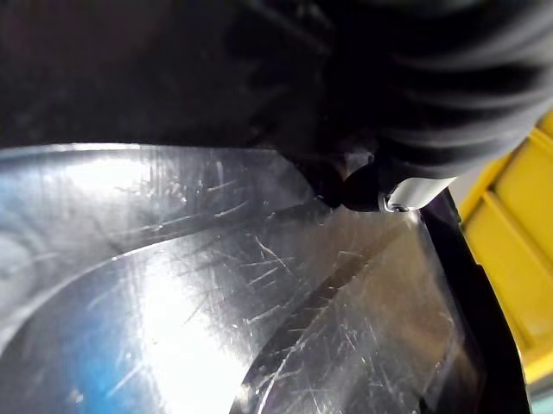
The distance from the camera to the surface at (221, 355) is 75 millimetres.
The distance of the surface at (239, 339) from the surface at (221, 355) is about 7 millimetres.
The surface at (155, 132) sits 76 millimetres from the camera.
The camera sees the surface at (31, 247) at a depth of 53 millimetres.
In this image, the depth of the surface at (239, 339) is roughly 79 millimetres.
